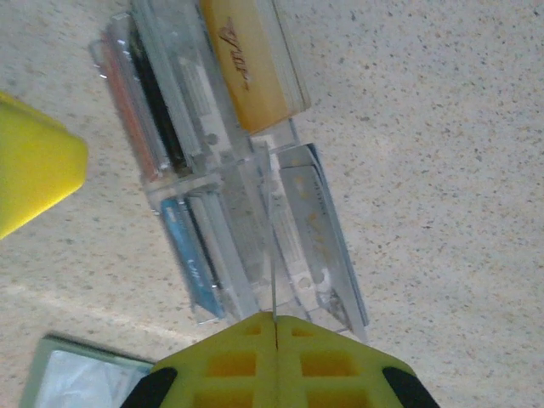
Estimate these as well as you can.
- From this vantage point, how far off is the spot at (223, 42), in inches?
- 6.3 in
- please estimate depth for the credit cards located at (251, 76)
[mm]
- 152 mm
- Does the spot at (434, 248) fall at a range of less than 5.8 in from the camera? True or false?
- False
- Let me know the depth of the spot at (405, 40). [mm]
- 252 mm
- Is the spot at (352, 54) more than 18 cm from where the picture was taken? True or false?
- True
